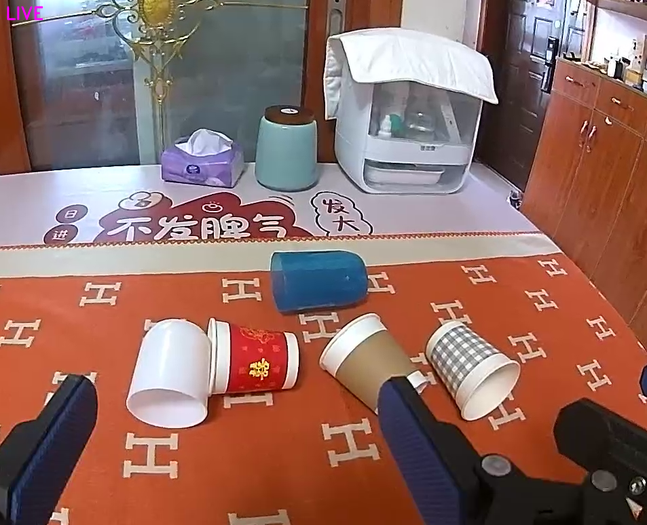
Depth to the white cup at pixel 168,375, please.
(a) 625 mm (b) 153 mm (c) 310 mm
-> c
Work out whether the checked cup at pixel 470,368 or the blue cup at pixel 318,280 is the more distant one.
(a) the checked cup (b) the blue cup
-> b
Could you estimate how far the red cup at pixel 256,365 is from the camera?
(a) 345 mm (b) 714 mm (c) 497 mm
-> a
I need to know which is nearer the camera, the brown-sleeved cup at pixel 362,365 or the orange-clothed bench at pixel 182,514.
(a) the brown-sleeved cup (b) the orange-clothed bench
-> b
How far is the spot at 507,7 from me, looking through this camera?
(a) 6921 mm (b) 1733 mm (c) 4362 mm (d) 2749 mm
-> d
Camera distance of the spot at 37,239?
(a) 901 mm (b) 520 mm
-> b
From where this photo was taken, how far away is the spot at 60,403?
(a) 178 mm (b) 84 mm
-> b
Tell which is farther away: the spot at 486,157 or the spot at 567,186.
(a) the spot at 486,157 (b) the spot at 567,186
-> a
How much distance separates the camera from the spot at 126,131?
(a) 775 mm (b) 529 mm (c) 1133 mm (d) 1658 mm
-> a
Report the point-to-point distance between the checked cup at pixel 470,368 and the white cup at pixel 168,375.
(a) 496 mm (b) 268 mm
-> b
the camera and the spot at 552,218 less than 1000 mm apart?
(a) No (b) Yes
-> a
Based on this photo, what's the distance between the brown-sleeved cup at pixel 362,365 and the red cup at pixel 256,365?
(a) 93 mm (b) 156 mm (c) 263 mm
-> a
